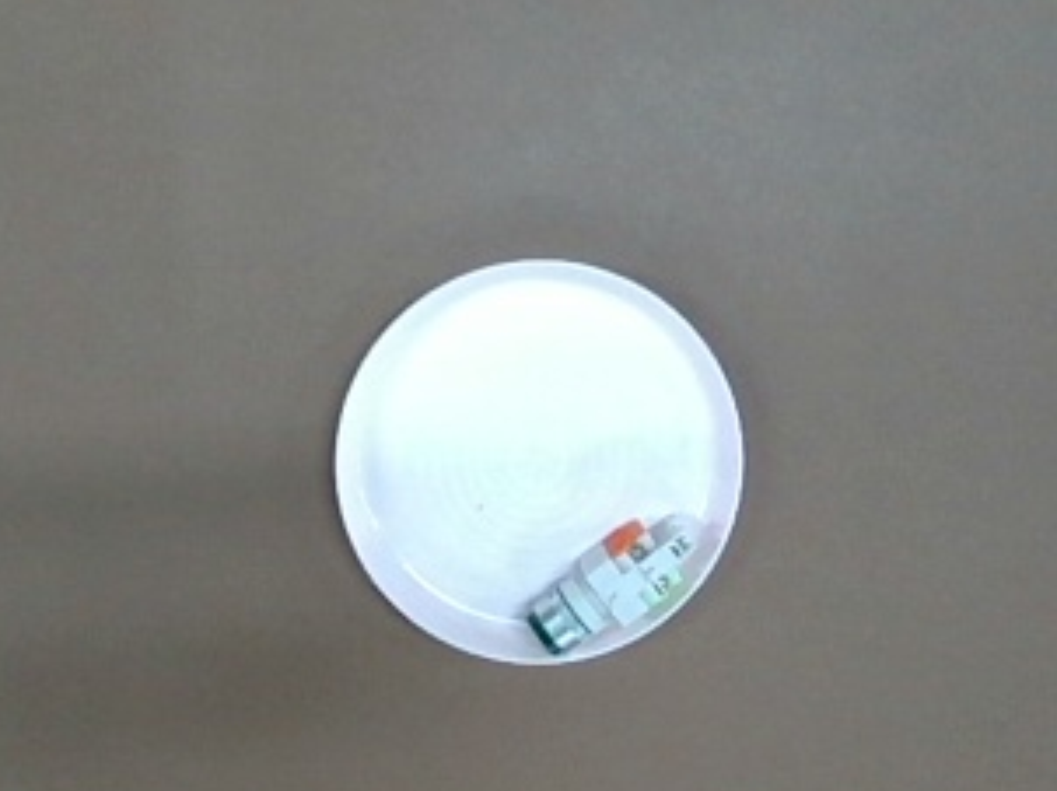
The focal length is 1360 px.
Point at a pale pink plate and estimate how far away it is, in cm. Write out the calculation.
Location: (488, 463)
Edges: (397, 605), (684, 318)
Apparent size = √((684 - 397)² + (605 - 318)²) = 406 px
Actual size ≈ 18.5 cm
Distance from the camera = focal length · actual size / apparent size = 1360 · 18.5 / 406 = 62.0 cm
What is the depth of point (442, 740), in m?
0.647
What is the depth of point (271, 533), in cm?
63.4
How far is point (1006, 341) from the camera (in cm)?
62.4
